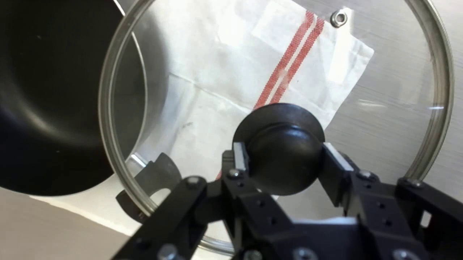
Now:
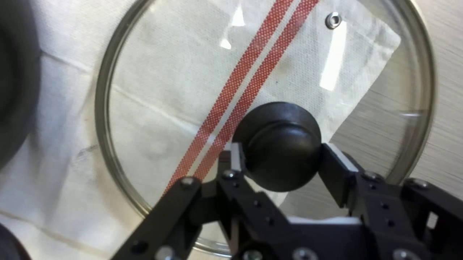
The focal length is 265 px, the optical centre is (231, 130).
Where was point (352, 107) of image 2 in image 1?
[347, 94]
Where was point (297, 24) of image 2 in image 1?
[308, 47]
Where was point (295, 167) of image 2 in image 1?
moved
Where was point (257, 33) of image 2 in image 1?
[284, 53]
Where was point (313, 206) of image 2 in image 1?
hidden
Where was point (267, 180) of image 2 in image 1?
moved
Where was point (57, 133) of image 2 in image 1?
[172, 116]
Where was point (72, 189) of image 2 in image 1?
[178, 149]
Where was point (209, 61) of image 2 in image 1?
[257, 71]
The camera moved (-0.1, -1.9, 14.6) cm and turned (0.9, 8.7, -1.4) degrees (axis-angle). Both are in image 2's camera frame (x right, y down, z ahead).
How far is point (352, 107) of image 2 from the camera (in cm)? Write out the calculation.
Match in image 1: (347, 94)
Lens distortion: small
With the camera's turn undone = (347, 94) rotated by (-0.9, -8.7, 1.4) degrees = (302, 102)
Parallax in x = 302 − 352 = -50 px
Pixels from centre = 302 − 231 = 71 px
Depth = (focal length × move right − pixels from centre × move ahead) ÷ parallax = (265 × (-0.1) − 71 × 14.6) ÷ (-50) = (-26.5 − 1036.6) ÷ (-50) = -1063.1 ÷ (-50) = 21.3 cm
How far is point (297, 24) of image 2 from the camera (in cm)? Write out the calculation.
Match in image 1: (308, 47)
Lens distortion: small
With the camera's turn undone = (308, 47) rotated by (-0.9, -8.7, 1.4) degrees = (268, 55)
Parallax in y = 55 − 24 = 31 px
Pixels from centre = 55 − 130 = -75 px
Depth = (focal length × move down − pixels from centre × move ahead) ÷ parallax = (265 × (-1.9) − (-75) × 14.6) ÷ 31 = (-503.5 − (-1095)) ÷ 31 = 591.5 ÷ 31 = 19.1 cm
